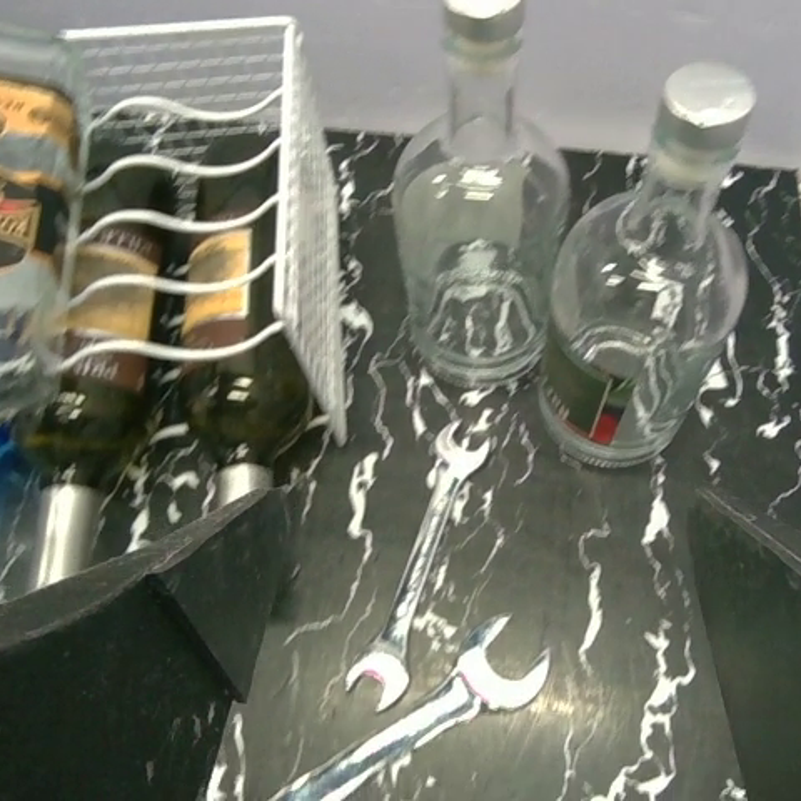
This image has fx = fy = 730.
Question: Shifting the silver cap @ (708, 99) which way, left or right in the camera view, would widen the horizontal gap between it and the whisky-labelled bottle @ (246, 392)?
Answer: right

Question: To look directly at the whisky-labelled bottle @ (246, 392), should a person sharing the camera's viewpoint turn right or left?
Answer: left

Question: Swiping on a touchscreen showing this image from the wrench @ (461, 459) straight over to the silver cap @ (708, 99), would the swipe go right or left?
Answer: right

Question: Starting a slow downward pan at the top of the picture, which would a viewer see before the other: the silver cap @ (708, 99) or the whisky-labelled bottle @ (246, 392)?
Answer: the silver cap

